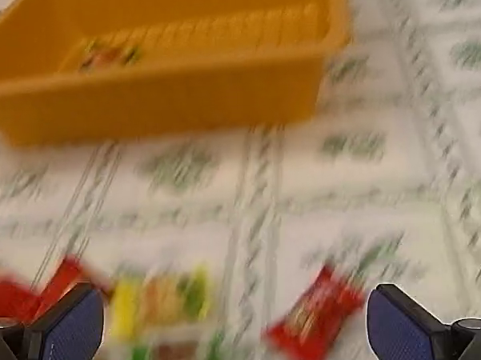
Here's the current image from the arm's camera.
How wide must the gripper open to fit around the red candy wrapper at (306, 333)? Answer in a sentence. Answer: The red candy wrapper at (306, 333) is approximately 2 cm in width.
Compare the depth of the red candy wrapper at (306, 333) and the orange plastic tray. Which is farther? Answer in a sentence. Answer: Seen from the camera, of the red candy wrapper at (306, 333) and the orange plastic tray the further one is the orange plastic tray.
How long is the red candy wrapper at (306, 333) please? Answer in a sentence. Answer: The longest side of the red candy wrapper at (306, 333) is approximately 4 cm.
